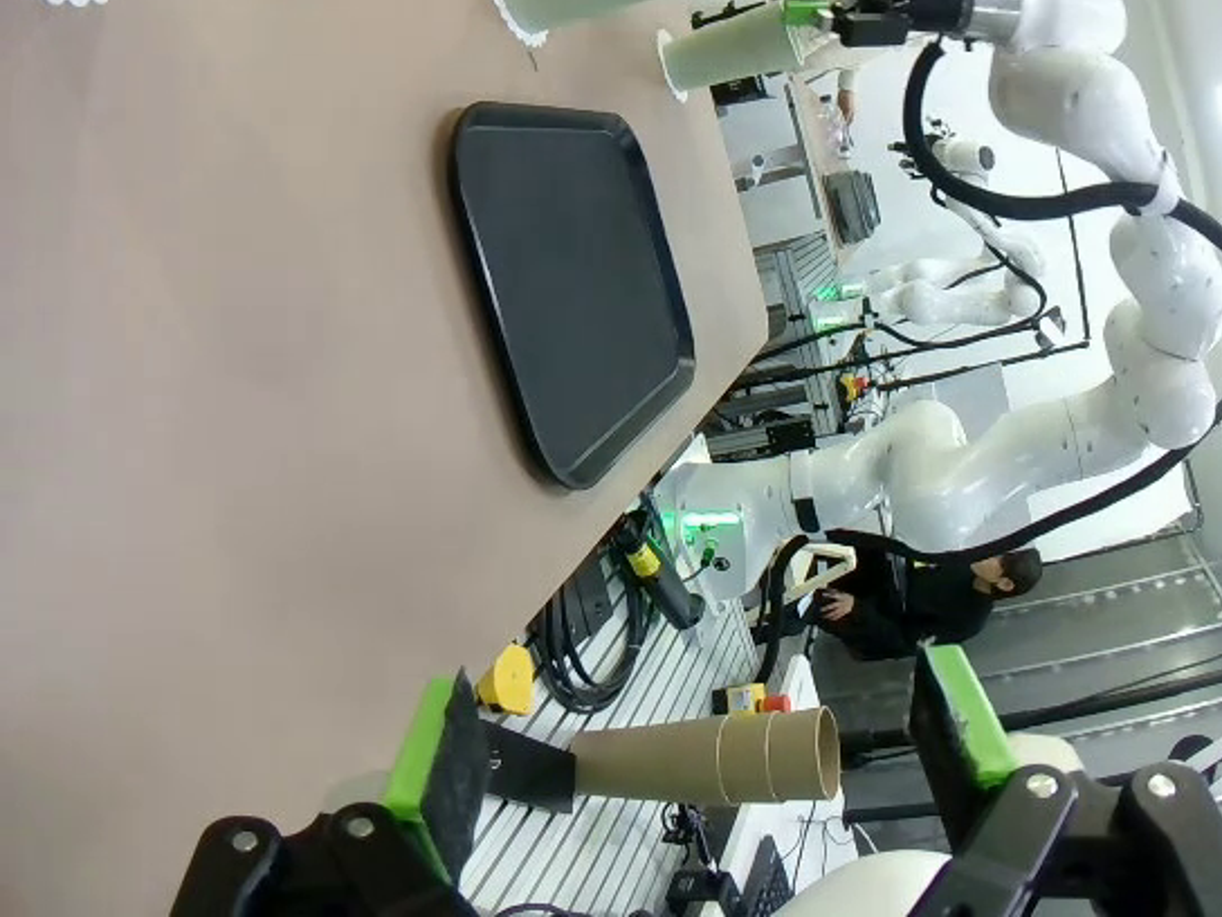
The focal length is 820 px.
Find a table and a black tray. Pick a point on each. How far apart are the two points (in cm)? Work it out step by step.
Table: at (228, 470), depth ≈ 26.9 cm
Black tray: at (573, 288), depth ≈ 60.1 cm
Gap across the image ≈ 13.4 cm
Depth gap = 60.1 − 26.9 = 33.2 cm
Distance = √(gap across the image² + depth gap²) = √(13.4² + 33.2²) = 35.8 cm
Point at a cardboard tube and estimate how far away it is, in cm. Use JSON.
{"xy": [699, 756], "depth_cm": 65.4}
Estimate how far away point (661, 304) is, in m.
0.794
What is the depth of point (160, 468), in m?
0.239
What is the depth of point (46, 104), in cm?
20.0
